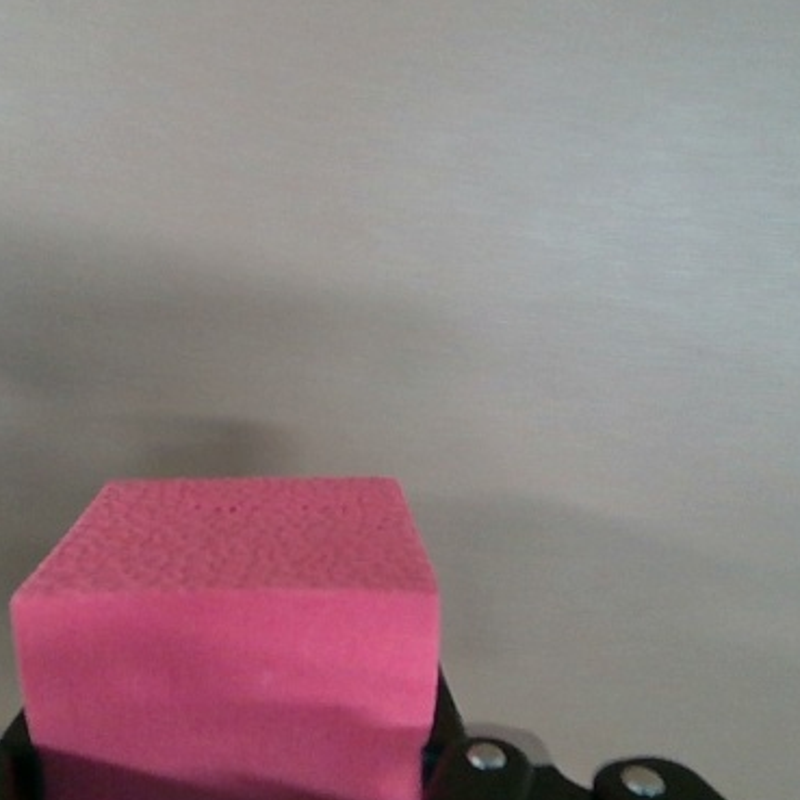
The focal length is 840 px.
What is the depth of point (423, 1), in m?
0.23
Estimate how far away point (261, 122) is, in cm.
23.4
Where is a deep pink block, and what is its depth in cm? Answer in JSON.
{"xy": [228, 636], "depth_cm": 11.6}
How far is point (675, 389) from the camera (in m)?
0.23
